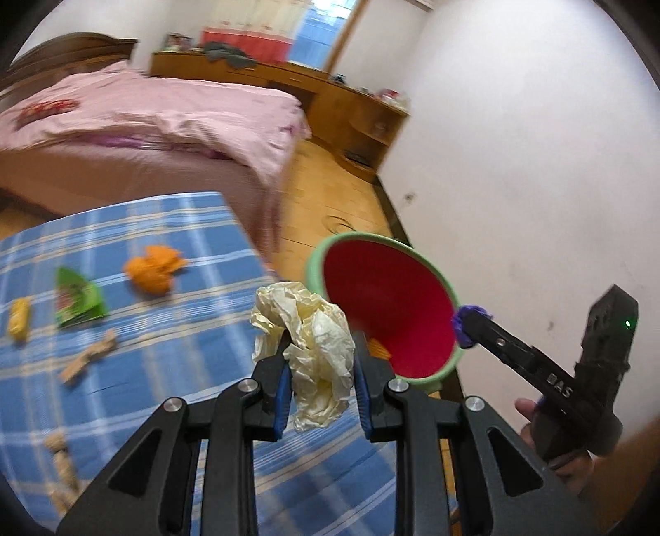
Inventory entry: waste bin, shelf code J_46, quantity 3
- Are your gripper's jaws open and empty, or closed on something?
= My gripper's jaws are closed on something.
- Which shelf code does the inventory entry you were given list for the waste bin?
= The shelf code listed for the waste bin is J_46.
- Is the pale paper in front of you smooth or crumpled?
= The pale paper is crumpled.
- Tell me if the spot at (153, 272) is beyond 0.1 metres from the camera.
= Yes
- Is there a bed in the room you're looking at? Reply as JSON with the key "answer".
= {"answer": "yes"}
